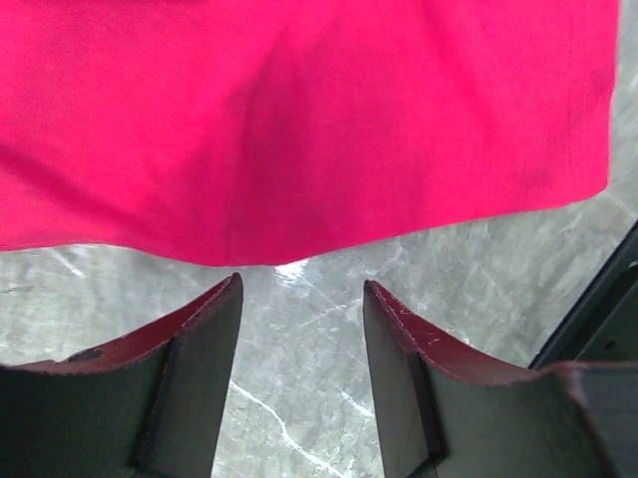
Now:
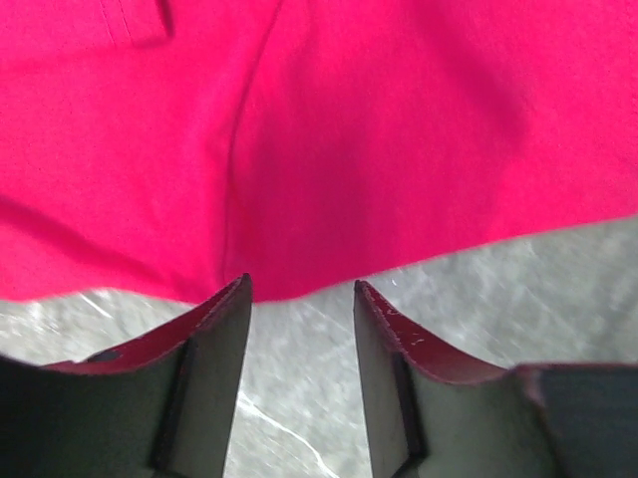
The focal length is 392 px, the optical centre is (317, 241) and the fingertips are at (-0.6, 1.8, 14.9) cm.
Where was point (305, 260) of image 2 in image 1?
[301, 227]
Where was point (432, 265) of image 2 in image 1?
[407, 239]
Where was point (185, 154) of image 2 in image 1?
[200, 111]
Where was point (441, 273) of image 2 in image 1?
[414, 247]
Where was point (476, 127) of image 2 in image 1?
[457, 121]
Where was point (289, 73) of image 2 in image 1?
[311, 50]
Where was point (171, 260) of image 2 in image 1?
[171, 216]
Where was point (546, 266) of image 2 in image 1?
[496, 246]
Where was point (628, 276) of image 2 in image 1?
[553, 258]
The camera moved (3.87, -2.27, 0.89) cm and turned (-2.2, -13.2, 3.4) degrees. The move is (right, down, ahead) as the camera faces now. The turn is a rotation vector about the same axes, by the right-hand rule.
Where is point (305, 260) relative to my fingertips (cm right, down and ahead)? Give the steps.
Match in image 1: (301, 227)
Lens distortion: small
Corrected for the turn = (301, 227) rotated by (2.2, 13.2, -3.4) degrees = (391, 210)
Disparity in x = 391 − 305 = 86 px
Pixels from centre = 391 − 317 = 74 px
Depth = (focal length × move right − pixels from centre × move ahead) / disparity = (392 × 3.87 − 74 × 0.89) / 86 = (1517.04 − 65.86) / 86 = 1451.18 / 86 = 16.9 cm
Right of the camera = (x − centre x) × depth / focal length = (305 − 317) × 16.9 / 392 = -0.5 cm
Down from the camera = (y − centre y) × depth / focal length = (260 − 241) × 16.9 / 392 = 0.8 cm
Offset = (right, down, depth) − fingertips = (-0.5, 0.8, 16.9) − (-0.6, 1.8, 14.9) = (0.1, -1.0, 2.0) cm
Between the fingers? no
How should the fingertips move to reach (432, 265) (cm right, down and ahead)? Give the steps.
Match in image 1: (407, 239)
Lens distortion: small
Corrected for the turn = (407, 239) rotated by (2.2, 13.2, -3.4) degrees = (509, 214)
Disparity in x = 509 − 432 = 77 px
Pixels from centre = 509 − 317 = 192 px
Depth = (focal length × move right − pixels from centre × move ahead) / disparity = (392 × 3.87 − 192 × 0.89) / 77 = (1517.04 − 170.88) / 77 = 1346.16 / 77 = 17.5 cm
Right of the camera = (x − centre x) × depth / focal length = (432 − 317) × 17.5 / 392 = 5.1 cm
Down from the camera = (y − centre y) × depth / focal length = (265 − 241) × 17.5 / 392 = 1.1 cm
Offset = (right, down, depth) − fingertips = (5.1, 1.1, 17.5) − (-0.6, 1.8, 14.9) = (5.7, -0.7, 2.6) cm
Between the fingers? no
